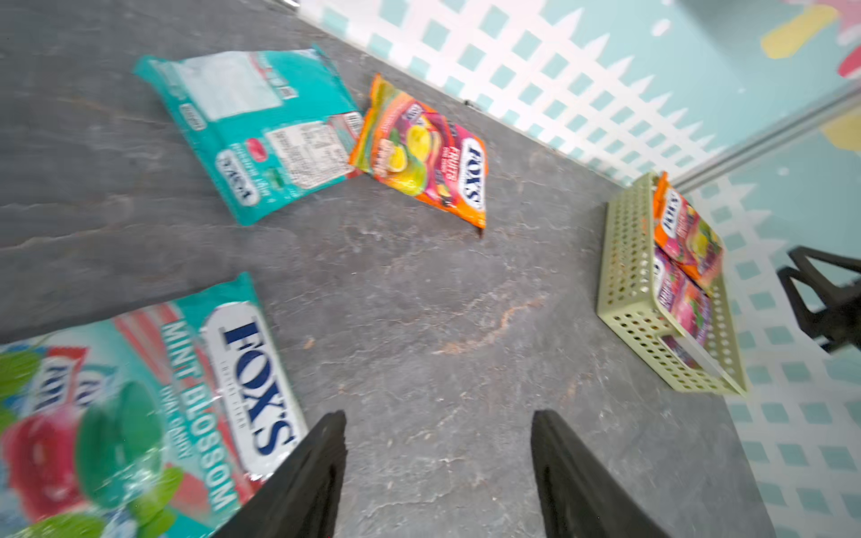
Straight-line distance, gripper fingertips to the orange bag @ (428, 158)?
28.8 centimetres

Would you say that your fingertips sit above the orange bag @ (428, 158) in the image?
no

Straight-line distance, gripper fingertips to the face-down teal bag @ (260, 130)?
24.7 centimetres

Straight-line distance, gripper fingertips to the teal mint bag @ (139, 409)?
16.6 centimetres

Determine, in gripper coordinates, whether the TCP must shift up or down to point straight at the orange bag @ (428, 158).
up

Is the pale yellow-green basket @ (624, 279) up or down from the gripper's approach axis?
down

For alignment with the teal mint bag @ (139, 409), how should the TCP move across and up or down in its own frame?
left by 15.3 centimetres, then down by 4.7 centimetres

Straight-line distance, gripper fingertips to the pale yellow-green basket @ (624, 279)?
41.9 centimetres

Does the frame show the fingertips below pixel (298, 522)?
no

